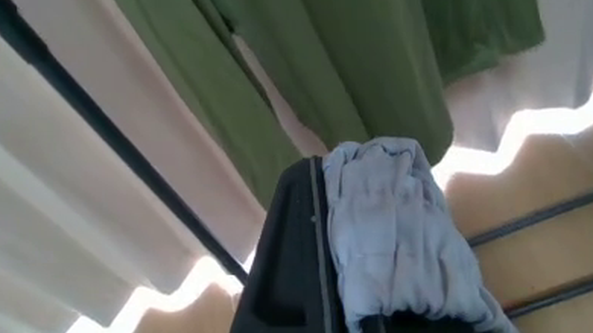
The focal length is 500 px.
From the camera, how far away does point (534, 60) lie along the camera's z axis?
88.2 cm

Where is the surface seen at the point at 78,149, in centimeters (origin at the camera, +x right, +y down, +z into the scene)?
(-37.7, -2.8, 85.2)

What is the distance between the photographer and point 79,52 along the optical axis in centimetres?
73.7

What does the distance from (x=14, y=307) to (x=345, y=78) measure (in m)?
0.916

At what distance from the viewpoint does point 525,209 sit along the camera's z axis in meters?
0.990

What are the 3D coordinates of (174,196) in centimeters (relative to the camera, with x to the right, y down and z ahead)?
(-15.8, 4.0, 63.6)

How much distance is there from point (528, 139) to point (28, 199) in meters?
0.986

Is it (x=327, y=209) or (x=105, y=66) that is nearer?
(x=327, y=209)

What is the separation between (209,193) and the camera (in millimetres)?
973

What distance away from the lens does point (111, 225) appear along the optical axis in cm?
98.9

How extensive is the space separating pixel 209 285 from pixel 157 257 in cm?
15.1

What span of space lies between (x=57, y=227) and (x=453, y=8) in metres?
0.815

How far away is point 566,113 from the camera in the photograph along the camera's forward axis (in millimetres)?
986

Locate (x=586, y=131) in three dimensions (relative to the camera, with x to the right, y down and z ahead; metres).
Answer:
(0.596, -0.071, 1.034)

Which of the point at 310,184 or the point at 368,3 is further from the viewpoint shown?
the point at 368,3

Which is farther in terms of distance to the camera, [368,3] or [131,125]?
[131,125]

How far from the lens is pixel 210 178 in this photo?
944 mm

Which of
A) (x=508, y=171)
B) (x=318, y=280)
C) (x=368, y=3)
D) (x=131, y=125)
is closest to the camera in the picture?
(x=318, y=280)

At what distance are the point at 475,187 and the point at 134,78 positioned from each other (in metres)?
0.716

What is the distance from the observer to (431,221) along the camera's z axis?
0.095 meters

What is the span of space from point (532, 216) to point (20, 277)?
3.485 ft

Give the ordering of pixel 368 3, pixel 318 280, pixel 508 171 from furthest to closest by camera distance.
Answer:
pixel 508 171
pixel 368 3
pixel 318 280

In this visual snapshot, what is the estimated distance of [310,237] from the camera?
95 mm
